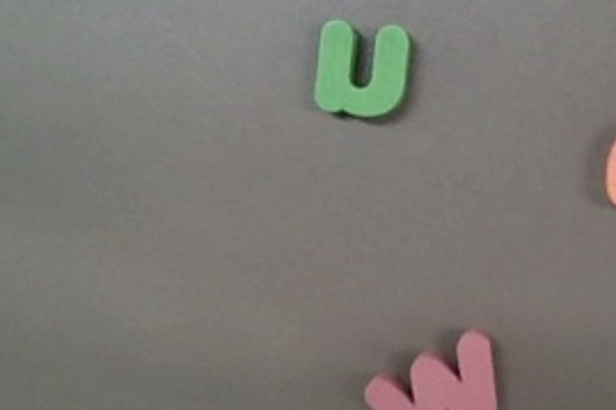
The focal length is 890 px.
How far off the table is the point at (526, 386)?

It's 0.0 cm up.

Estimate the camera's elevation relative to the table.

It's 23.7 cm up.

